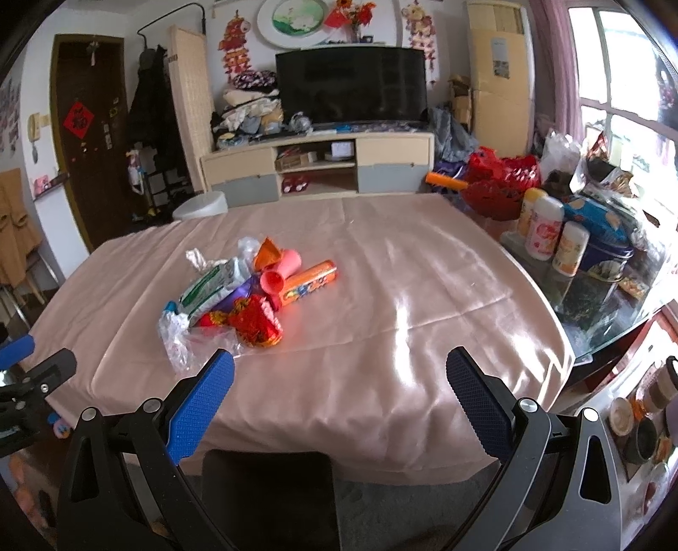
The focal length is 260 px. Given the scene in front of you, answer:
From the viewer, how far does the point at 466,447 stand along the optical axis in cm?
22.8

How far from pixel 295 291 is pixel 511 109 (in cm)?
190.5

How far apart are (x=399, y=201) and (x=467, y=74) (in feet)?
5.76

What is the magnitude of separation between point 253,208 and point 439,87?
1.87m

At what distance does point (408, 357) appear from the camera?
0.771 feet

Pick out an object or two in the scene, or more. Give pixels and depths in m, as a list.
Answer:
- orange tube (309, 282): 0.316 m

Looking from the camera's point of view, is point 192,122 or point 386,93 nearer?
point 192,122

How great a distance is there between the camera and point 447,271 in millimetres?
341

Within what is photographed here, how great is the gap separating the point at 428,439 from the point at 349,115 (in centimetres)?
191.5

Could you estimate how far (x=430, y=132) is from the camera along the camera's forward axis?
143.5cm

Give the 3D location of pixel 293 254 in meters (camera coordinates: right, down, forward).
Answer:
(-0.060, -0.032, 0.344)

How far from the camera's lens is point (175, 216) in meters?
1.17

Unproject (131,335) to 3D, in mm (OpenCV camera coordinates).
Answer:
(-290, 78, 274)

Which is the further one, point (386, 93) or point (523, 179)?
point (386, 93)

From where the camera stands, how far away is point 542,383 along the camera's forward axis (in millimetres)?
186

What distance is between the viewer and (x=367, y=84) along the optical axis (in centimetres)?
146.7

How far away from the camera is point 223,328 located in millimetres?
248

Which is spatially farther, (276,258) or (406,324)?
(276,258)
